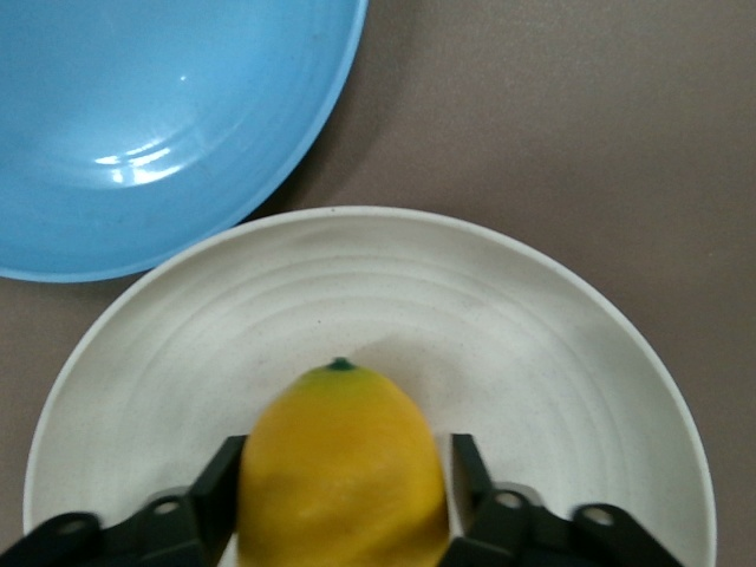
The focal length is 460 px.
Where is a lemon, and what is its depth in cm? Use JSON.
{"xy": [343, 473], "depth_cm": 11.2}
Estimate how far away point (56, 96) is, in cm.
16.3
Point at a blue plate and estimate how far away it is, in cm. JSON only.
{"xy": [156, 118], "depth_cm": 16.2}
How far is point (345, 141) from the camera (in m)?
0.159
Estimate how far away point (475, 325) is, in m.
0.158
